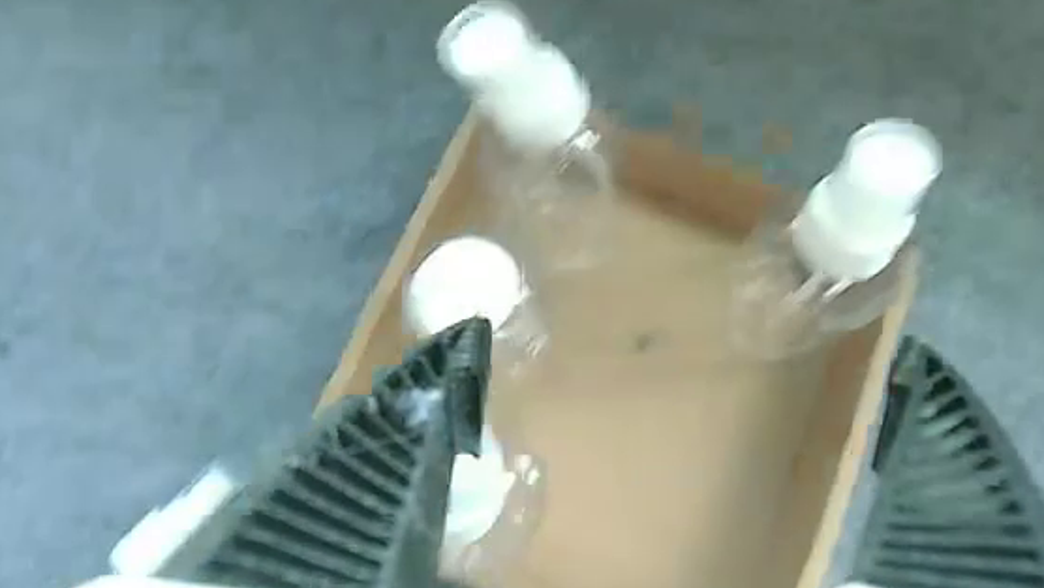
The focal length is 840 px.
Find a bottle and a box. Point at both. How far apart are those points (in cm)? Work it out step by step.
Bottle: pixel (821, 267), depth: about 21.2 cm
Box: pixel (705, 466), depth: about 28.7 cm
Difference across the image: about 7.7 cm
Depth difference = 28.7 - 21.2 = 7.5 cm
Straight-line distance = sqrt(difference across the image^2 + depth difference^2) = sqrt(7.7^2 + 7.5^2) = 10.7 cm
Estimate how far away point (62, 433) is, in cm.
29.5
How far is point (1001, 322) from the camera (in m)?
0.302
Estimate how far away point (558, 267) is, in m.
0.311
